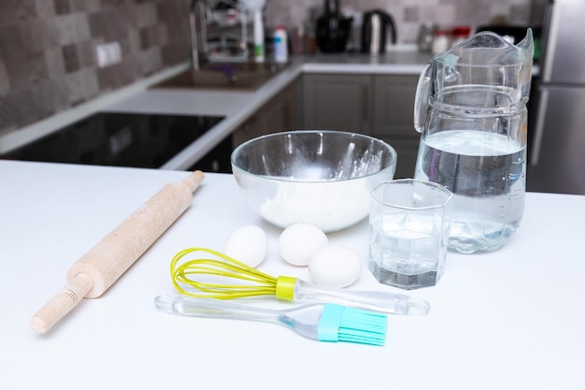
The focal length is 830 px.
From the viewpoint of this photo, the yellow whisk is 88 cm away.
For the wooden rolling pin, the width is 4 cm.
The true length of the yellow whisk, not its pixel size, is 28 cm.
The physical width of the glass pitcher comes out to 12 cm.
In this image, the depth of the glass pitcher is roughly 97 cm.
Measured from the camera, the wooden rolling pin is 92 cm away.
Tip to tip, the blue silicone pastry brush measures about 23 cm.
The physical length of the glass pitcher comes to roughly 25 cm.
